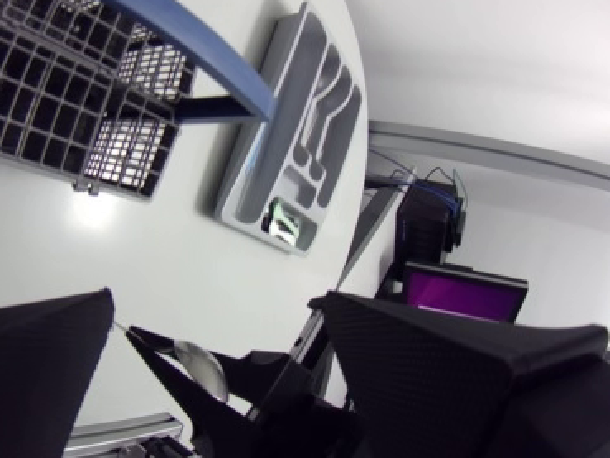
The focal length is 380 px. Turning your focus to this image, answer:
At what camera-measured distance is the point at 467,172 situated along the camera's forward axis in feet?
5.505

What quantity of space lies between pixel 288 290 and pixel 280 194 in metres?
0.252

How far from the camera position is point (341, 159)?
0.724 m

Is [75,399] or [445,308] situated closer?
[75,399]

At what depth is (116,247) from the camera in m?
0.365

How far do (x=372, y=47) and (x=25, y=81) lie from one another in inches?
37.82

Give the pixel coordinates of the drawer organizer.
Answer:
(276,96)

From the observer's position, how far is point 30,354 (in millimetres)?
58

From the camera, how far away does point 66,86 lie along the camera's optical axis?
6.79 inches

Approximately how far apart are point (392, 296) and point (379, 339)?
1.492m

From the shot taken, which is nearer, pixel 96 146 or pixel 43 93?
pixel 43 93

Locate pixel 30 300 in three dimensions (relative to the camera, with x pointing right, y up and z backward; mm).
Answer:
(-257, -74, -283)

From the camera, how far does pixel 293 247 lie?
0.658 meters

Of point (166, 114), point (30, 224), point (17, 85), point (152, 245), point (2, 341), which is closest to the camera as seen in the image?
point (2, 341)

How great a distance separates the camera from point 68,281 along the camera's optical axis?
319 mm

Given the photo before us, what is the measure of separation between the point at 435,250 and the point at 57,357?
140.0 cm

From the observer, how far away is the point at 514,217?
1.933m

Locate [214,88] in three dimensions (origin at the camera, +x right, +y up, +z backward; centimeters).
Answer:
(-11.1, 17.9, -44.2)
